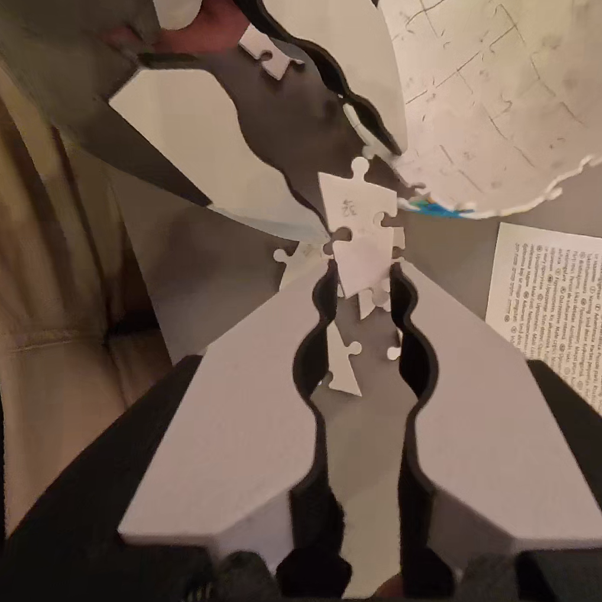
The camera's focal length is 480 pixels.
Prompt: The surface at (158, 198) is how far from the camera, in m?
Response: 0.223

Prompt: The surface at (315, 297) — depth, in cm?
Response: 11.6

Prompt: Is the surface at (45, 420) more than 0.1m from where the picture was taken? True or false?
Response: true

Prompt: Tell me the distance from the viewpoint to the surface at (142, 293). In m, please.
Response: 0.303

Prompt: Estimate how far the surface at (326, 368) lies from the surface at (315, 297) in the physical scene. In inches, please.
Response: 0.7

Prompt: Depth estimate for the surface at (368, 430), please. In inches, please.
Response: 8.0

